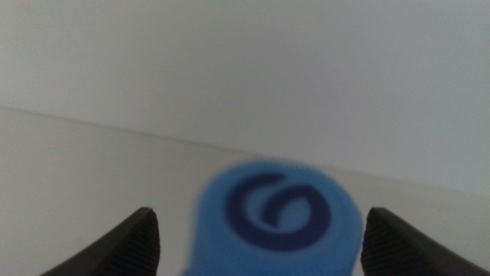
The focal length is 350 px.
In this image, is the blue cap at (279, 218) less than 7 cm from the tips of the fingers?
No.
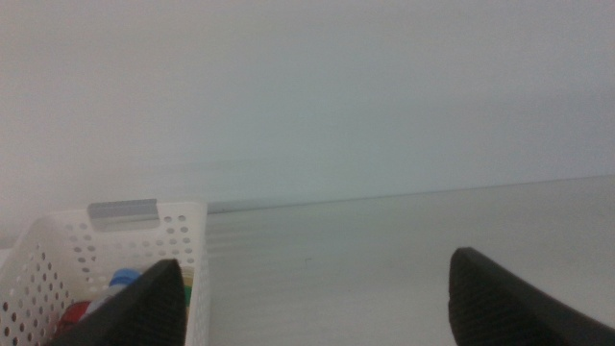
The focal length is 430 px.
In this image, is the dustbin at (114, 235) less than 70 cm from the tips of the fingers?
Yes.
